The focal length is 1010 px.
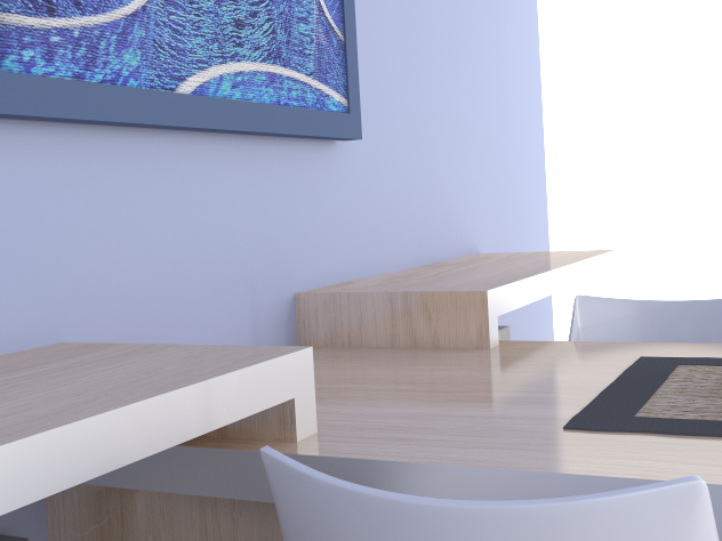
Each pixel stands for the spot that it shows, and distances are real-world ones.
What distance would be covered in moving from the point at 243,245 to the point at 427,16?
1.29m

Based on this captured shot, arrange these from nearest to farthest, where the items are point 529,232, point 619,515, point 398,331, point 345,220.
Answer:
point 619,515
point 398,331
point 345,220
point 529,232

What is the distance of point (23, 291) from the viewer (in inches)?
61.2

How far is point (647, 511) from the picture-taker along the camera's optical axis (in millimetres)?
869

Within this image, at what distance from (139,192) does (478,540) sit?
111 centimetres

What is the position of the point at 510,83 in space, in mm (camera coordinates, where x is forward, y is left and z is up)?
(3837, -566, 710)

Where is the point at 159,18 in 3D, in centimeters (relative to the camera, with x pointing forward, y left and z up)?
(176, 36, 44)

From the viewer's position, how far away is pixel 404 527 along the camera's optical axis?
0.93 m

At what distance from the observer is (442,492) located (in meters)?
1.23

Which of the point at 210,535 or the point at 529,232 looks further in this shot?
the point at 529,232

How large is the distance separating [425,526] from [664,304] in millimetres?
1595

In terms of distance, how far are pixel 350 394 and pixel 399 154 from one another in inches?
50.8

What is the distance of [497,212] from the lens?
12.0 feet

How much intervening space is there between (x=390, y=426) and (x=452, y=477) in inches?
9.4

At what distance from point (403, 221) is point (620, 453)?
67.0 inches

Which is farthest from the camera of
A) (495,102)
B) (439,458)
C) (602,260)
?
(495,102)

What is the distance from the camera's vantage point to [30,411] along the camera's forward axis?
3.47ft

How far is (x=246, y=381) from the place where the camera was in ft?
4.17

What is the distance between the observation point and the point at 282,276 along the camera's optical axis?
227cm

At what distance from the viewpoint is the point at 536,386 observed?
169cm

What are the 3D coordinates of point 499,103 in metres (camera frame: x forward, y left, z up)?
(3.72, -0.51, 0.62)

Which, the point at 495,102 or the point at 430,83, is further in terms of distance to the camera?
the point at 495,102

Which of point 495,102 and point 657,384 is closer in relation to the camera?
point 657,384
